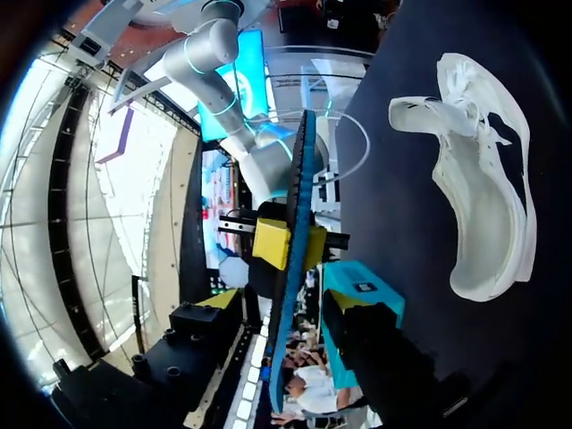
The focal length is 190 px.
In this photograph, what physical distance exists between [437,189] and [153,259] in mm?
5981

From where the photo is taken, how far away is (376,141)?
0.474 m

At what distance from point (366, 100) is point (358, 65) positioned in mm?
1598

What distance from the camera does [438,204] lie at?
9.76 inches

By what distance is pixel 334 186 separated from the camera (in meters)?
3.440

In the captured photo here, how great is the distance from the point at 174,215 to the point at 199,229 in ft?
4.086

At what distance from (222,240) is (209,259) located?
895mm

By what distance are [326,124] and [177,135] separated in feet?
17.502

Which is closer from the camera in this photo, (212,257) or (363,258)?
(363,258)

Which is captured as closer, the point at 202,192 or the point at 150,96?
the point at 150,96

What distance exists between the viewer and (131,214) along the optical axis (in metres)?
3.693

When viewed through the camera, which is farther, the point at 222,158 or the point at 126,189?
the point at 222,158

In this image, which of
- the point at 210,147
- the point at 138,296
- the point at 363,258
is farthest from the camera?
the point at 210,147

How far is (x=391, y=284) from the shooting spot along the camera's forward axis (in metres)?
0.417

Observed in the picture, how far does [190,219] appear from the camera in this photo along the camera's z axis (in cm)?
578.8

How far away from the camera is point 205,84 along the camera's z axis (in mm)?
348

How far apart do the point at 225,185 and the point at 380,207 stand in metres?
6.291

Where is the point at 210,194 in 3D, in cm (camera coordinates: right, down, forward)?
(-257.9, -85.7, 623.7)

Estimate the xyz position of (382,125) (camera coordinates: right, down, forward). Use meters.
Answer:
(0.268, -0.253, 0.418)

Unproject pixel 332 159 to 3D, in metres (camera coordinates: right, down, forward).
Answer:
(0.477, -0.582, 1.752)

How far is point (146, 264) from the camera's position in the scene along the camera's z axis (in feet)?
13.737

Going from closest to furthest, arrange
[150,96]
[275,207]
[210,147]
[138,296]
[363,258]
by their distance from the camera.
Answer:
1. [275,207]
2. [363,258]
3. [150,96]
4. [138,296]
5. [210,147]

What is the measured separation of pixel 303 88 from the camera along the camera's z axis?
217.3 centimetres
